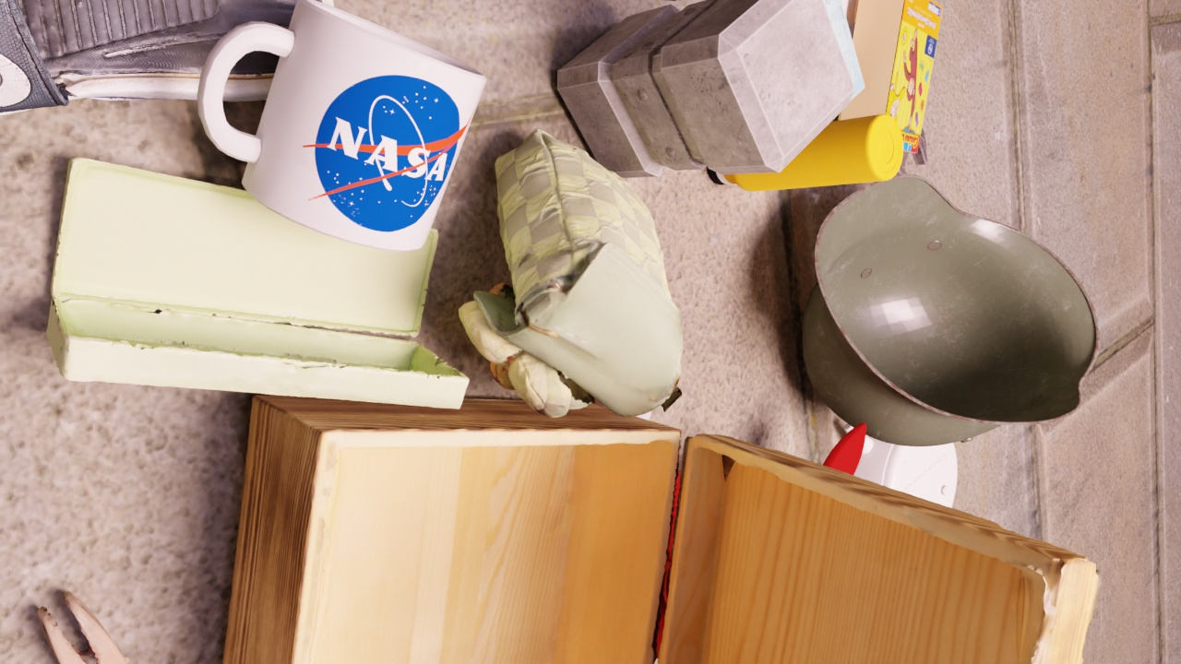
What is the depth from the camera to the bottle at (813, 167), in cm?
60.4
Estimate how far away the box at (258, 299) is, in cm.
41.0
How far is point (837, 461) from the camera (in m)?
0.567
